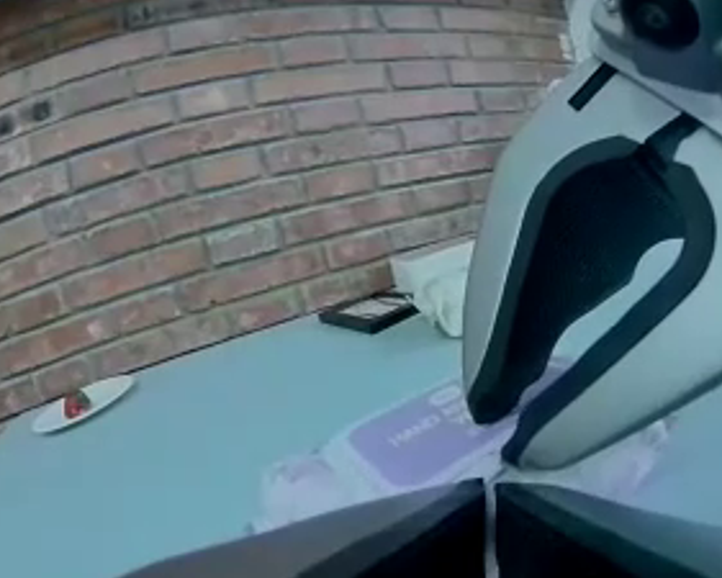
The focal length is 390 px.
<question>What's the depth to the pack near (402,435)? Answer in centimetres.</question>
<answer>14.4 centimetres</answer>
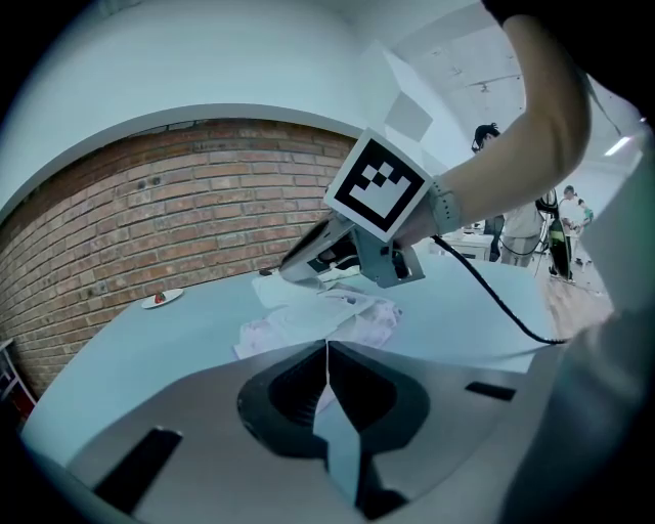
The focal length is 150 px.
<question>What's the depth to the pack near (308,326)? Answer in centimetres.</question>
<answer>13.6 centimetres</answer>
